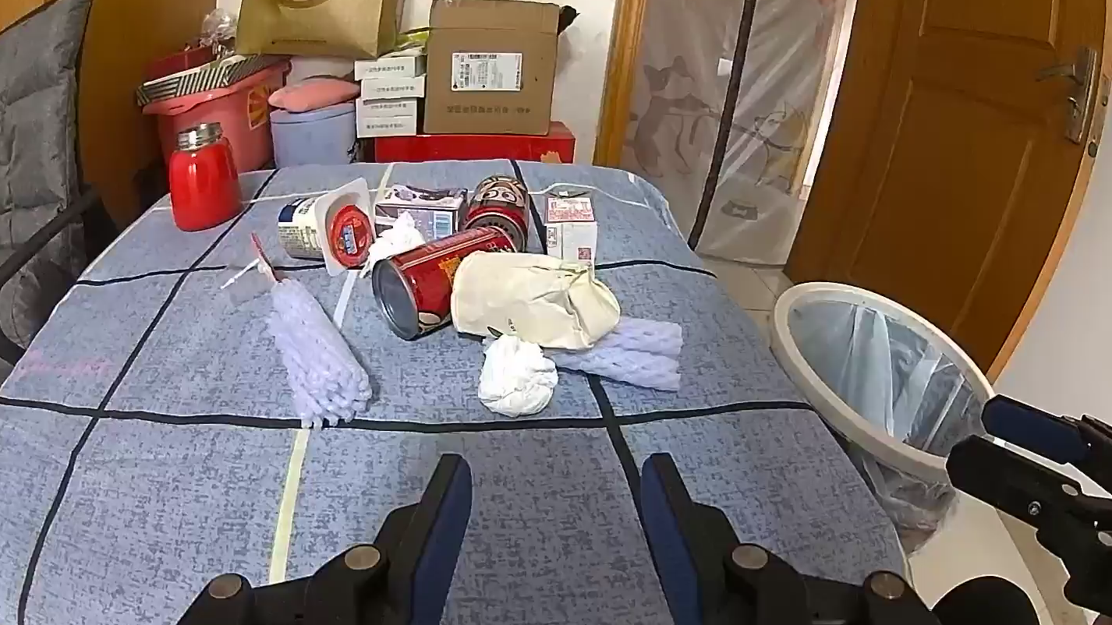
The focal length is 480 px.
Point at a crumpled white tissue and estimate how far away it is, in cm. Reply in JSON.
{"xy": [518, 376], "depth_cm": 23.1}
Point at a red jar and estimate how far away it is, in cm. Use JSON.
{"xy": [202, 176], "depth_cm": 35.8}
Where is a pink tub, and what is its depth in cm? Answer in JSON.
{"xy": [215, 106], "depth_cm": 60.0}
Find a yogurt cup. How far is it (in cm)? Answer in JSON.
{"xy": [327, 231], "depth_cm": 31.0}
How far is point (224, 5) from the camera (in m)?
0.680
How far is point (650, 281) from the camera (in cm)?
35.7
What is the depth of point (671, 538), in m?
0.088
